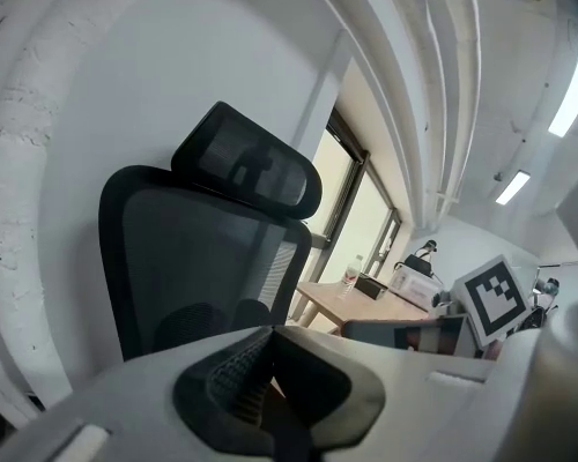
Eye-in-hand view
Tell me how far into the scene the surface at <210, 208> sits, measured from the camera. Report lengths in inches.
around 12.8 inches
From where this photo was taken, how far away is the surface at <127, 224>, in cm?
around 21.3 centimetres
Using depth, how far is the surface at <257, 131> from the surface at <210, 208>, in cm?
around 20.1 centimetres
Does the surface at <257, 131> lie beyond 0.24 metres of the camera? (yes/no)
yes
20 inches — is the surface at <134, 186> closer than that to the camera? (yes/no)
yes
